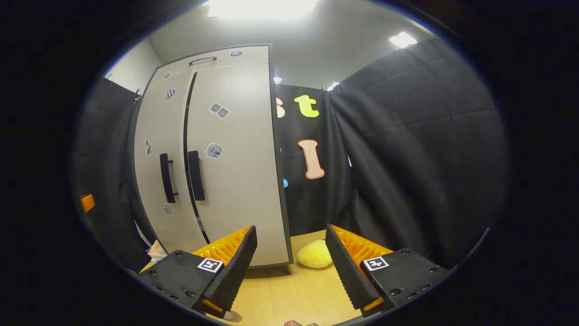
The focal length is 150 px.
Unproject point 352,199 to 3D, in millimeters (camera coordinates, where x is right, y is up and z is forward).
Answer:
(505, -310, 1073)

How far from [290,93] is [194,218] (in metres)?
1.232

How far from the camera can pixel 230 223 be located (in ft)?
1.169

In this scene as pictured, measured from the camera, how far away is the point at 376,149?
2.735ft

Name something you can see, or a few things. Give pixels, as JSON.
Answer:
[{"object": "bench", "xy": [290, 294]}]

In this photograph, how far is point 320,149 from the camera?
1096mm

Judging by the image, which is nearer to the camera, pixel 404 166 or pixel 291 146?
pixel 404 166

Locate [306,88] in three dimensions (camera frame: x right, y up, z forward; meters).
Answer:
(0.156, 0.851, 1.207)

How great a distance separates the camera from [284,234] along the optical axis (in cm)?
41.0

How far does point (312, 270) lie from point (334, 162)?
88.8 cm

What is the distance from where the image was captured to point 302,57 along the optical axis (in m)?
1.307

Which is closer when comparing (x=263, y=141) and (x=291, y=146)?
(x=263, y=141)

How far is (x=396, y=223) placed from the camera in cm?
65.0

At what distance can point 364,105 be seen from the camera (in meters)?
0.866

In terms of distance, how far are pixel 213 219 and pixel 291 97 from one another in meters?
1.165

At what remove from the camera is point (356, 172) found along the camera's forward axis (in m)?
1.033

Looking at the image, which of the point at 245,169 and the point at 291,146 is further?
the point at 291,146

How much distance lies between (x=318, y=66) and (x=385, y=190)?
1.606 meters
